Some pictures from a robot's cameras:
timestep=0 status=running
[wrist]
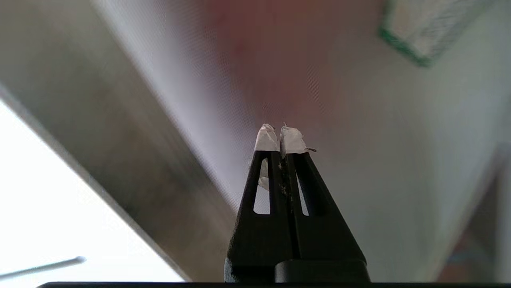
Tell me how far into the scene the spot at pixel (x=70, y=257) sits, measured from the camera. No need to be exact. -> about 135 cm
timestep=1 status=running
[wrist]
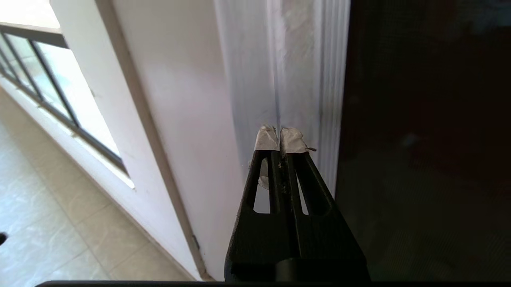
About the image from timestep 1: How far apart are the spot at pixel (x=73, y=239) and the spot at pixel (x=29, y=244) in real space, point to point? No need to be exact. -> about 30 cm
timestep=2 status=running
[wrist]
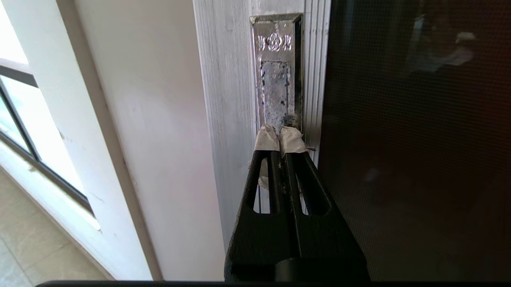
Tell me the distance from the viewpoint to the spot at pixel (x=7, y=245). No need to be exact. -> about 178 cm
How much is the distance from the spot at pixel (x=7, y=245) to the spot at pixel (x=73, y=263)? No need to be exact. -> about 60 cm
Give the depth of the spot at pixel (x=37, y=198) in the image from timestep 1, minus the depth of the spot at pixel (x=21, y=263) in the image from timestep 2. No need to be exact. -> 37 cm
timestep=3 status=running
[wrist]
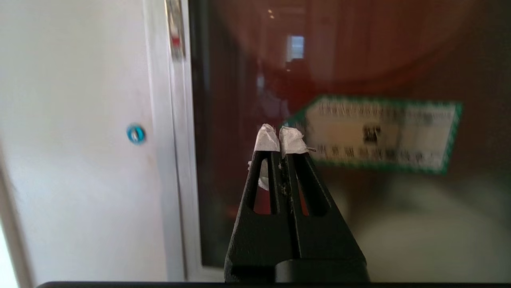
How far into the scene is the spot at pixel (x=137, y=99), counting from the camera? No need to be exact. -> about 65 cm
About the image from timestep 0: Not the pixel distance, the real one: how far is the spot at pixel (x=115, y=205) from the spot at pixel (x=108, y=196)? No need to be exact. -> about 5 cm
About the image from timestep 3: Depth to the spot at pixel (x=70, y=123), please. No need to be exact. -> about 69 cm
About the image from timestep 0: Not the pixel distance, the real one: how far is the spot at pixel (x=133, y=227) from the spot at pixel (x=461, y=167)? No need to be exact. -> about 121 cm
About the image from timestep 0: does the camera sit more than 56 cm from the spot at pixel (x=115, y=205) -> yes
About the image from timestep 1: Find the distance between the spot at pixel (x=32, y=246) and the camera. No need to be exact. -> about 167 cm
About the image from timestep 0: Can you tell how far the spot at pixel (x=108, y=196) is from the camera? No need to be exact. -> about 105 cm
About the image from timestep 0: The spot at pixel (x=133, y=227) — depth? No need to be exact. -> about 114 cm
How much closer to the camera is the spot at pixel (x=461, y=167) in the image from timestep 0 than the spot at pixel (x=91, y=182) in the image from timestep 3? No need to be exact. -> 19 cm
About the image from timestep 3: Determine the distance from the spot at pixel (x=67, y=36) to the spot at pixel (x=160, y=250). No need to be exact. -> about 64 cm
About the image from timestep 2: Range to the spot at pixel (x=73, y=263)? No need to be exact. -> about 163 cm
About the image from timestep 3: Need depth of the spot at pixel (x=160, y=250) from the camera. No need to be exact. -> about 79 cm
